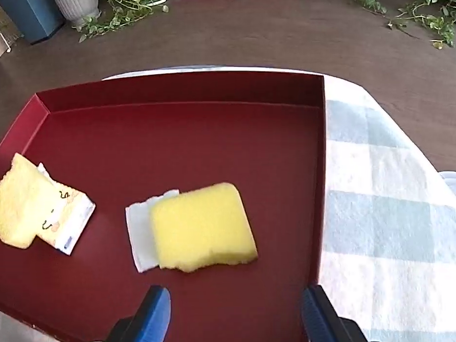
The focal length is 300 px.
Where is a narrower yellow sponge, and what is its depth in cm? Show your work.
Location: (199, 228)
Edges: (154, 239), (247, 220)
Size in pixels = √((247 − 154)² + (239 − 220)²) = 95 px
Real size ≈ 6.4 cm
Distance from the camera = focal length × real size / size in pixels = 300 × 6.4 / 95 = 20.2 cm
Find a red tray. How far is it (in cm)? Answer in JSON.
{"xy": [129, 140], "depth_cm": 28.3}
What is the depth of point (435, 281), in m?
0.184
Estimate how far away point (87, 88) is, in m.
0.292
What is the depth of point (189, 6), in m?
1.365
